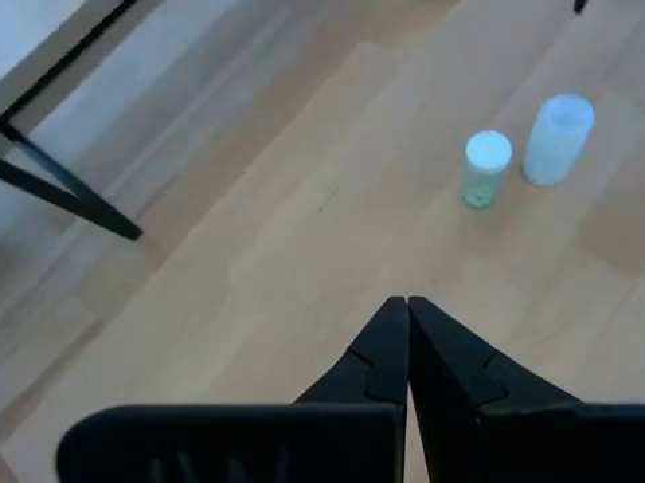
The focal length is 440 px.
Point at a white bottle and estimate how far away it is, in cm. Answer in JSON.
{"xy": [565, 121], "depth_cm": 26.4}
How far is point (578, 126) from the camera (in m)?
0.262
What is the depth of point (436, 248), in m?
0.311
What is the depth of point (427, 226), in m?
0.318
